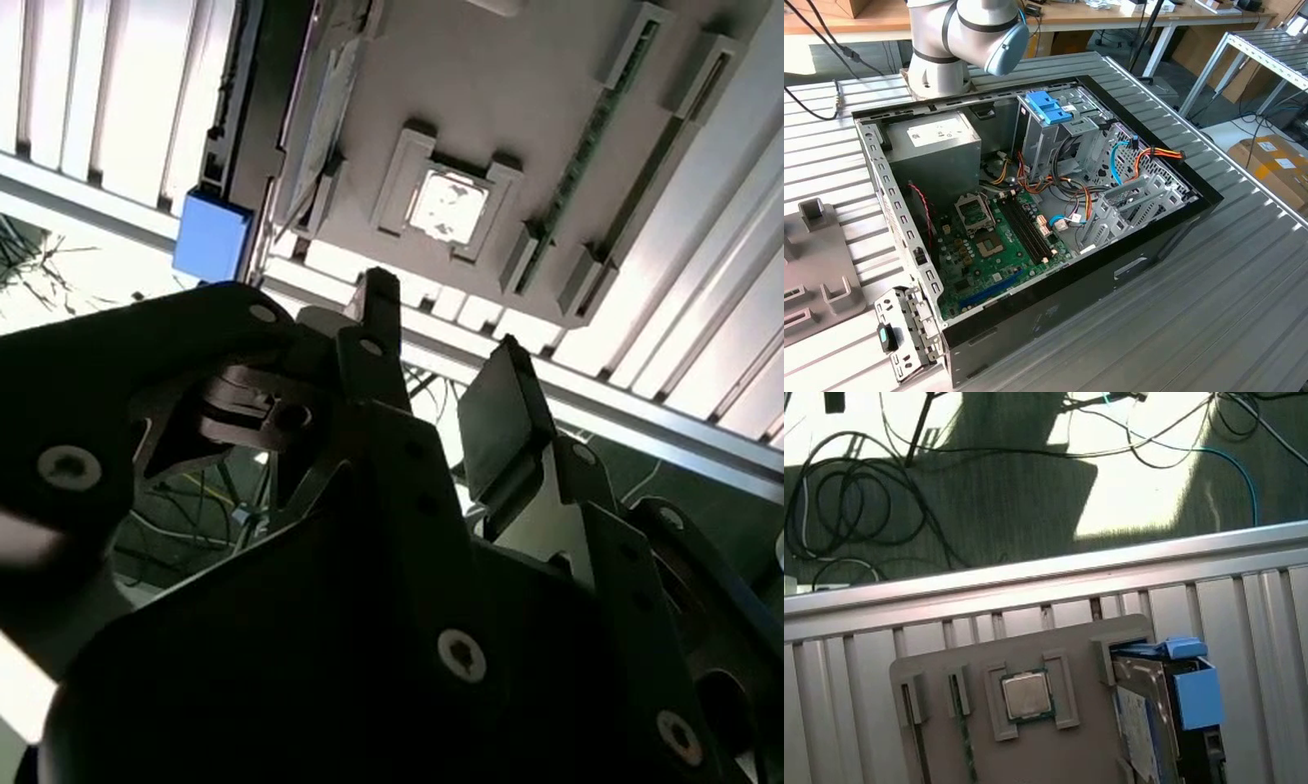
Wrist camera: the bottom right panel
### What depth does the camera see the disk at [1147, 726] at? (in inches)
~10.2 in

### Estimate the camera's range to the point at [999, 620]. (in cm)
~37.6 cm

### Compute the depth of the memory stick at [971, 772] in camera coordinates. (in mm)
~340 mm

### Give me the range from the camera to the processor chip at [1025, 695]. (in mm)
~348 mm

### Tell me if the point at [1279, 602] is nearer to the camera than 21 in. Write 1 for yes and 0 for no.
1

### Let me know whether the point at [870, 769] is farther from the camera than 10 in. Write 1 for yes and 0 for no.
1

